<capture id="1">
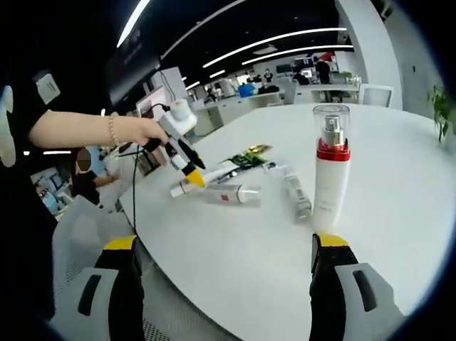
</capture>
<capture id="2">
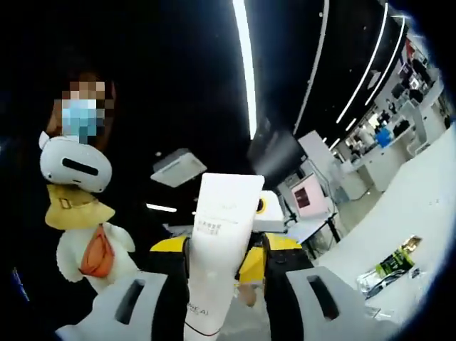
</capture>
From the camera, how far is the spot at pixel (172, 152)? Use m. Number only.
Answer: 2.867
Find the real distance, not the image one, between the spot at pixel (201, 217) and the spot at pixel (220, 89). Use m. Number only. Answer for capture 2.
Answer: 2.405
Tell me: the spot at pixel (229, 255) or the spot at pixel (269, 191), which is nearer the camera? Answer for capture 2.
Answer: spot at pixel (229, 255)
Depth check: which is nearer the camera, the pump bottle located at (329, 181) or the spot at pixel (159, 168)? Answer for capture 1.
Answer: pump bottle located at (329, 181)
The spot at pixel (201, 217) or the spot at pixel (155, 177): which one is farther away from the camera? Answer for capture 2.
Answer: spot at pixel (155, 177)
